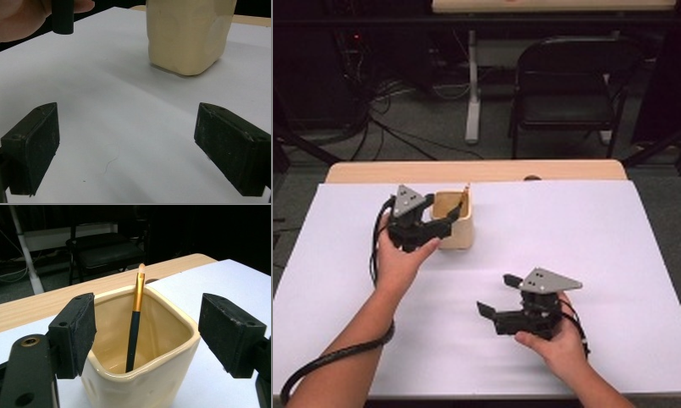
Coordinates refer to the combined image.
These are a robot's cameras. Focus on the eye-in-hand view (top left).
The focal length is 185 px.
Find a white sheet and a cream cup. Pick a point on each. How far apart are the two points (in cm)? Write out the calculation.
White sheet: at (109, 97), depth ≈ 23.3 cm
Cream cup: at (187, 34), depth ≈ 19.5 cm
Difference across the image ≈ 10.6 cm
Depth difference = 23.3 − 19.5 = 3.8 cm
Total distance = √(difference across the image² + depth difference²) = √(10.6² + 3.8²) = 11.3 cm
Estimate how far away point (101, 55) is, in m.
0.33
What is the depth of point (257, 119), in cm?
17.0
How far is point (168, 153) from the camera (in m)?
0.16
